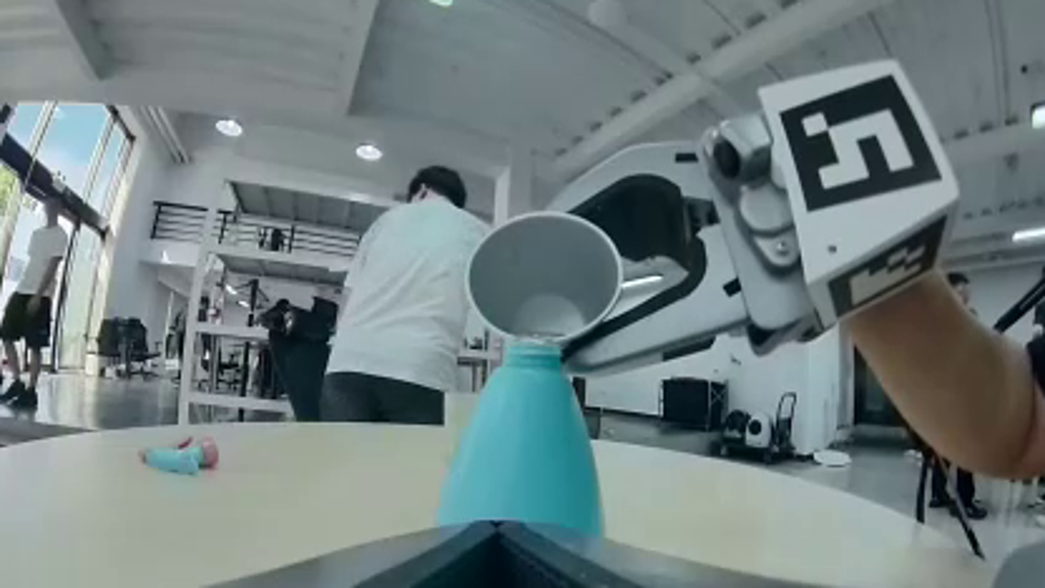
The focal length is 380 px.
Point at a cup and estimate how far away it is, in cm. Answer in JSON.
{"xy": [543, 275], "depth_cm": 20.3}
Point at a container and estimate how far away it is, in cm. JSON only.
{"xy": [518, 446], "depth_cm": 14.5}
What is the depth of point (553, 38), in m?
1.936
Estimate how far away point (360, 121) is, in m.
2.585
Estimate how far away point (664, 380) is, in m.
5.181
